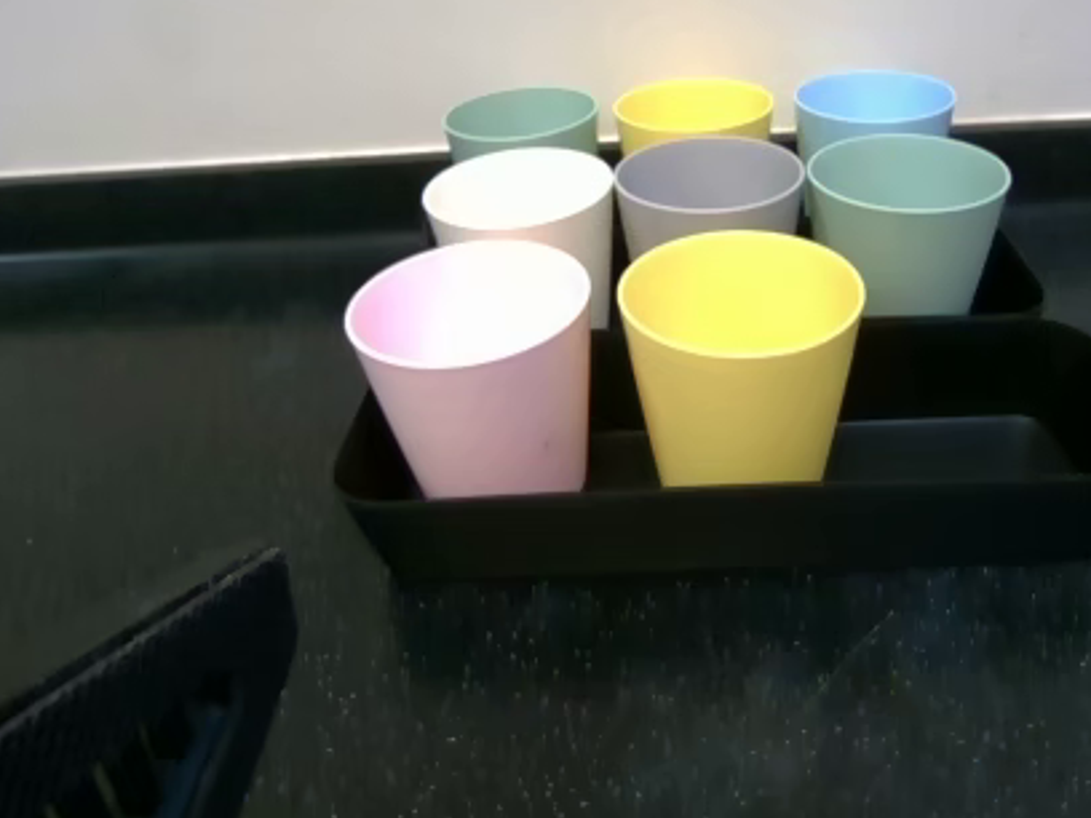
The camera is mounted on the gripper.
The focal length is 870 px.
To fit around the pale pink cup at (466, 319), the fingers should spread 2.6 inches.
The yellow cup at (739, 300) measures 2.5 inches across.
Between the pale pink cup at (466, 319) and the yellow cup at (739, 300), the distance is 3.8 inches.
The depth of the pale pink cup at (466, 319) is 11.9 inches.
